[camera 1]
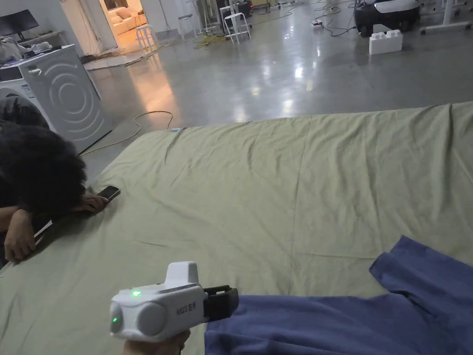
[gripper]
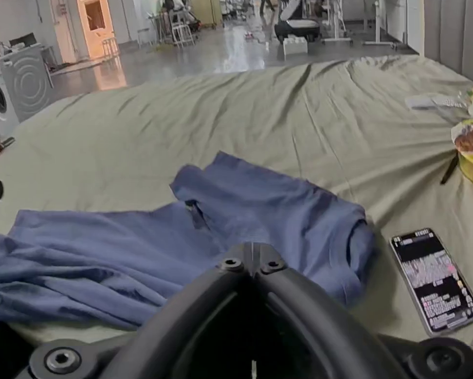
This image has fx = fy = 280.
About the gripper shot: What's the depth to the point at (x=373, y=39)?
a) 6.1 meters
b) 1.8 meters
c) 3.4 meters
c) 3.4 meters
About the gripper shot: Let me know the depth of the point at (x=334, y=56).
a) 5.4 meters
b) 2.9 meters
b) 2.9 meters
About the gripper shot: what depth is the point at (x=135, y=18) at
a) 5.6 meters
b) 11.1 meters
a) 5.6 meters
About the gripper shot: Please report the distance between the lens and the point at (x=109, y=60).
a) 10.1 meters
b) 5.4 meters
b) 5.4 meters
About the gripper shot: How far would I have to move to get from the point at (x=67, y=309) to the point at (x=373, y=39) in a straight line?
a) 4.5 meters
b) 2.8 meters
a) 4.5 meters
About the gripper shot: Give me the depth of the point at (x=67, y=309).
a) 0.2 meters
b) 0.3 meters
b) 0.3 meters
